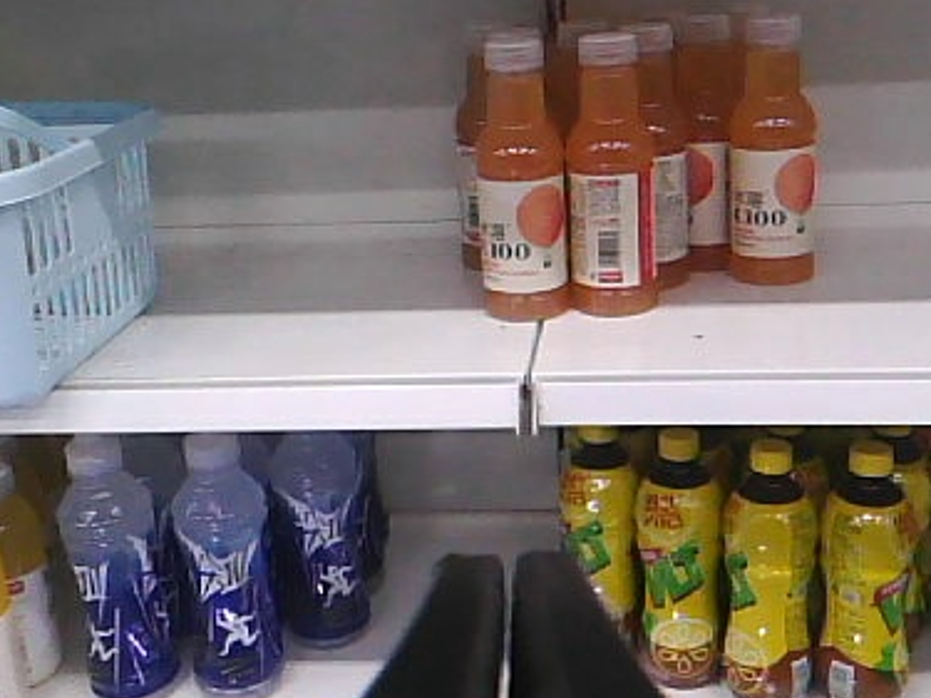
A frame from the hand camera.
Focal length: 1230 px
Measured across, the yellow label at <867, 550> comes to 0.054m.
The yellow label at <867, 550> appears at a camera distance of 0.865m.
